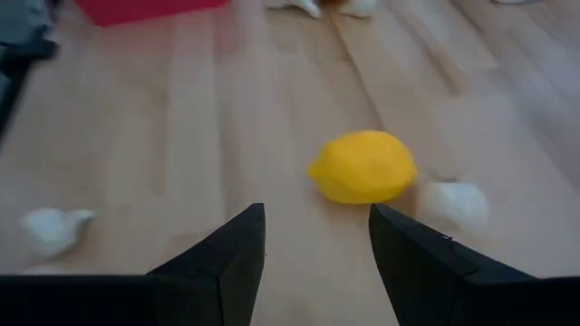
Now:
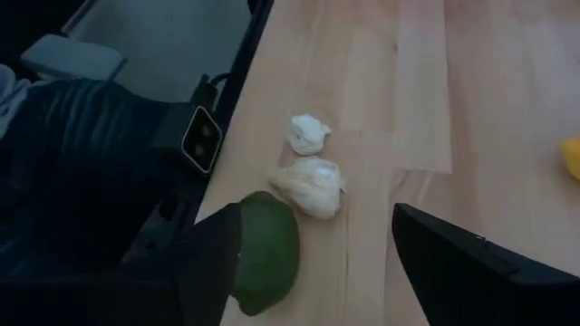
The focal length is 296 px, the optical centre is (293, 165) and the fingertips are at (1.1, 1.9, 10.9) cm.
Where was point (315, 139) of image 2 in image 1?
[51, 239]
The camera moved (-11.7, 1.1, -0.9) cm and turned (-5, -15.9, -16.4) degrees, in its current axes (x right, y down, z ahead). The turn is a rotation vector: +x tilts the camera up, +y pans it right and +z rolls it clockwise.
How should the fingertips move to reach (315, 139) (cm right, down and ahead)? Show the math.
Match in image 1: (51, 239)
Lens distortion: small
With the camera's turn undone = (51, 239) rotated by (5, 15.9, 16.4) degrees = (160, 154)
Disparity in x = 160 - 315 = -155 px
Pixels from centre = 160 - 293 = -133 px
Depth = (focal length · move right - pixels from centre · move ahead) / disparity = (296 · (-11.7) - (-133) · (-0.9)) / (-155) = (-3463.2 - 119.7) / (-155) = -3582.9 / (-155) = 23.1 cm
Right of the camera = (x - centre x) · depth / focal length = (315 - 293) · 23.1 / 296 = 1.7 cm
Down from the camera = (y - centre y) · depth / focal length = (139 - 165) · 23.1 / 296 = -2.0 cm
From the fingertips = (right, down, depth) - fingertips = (1.7, -2.0, 23.1) - (1.1, 1.9, 10.9) = (0.6, -3.9, 12.2) cm
Is that point where the fingertips would close? no
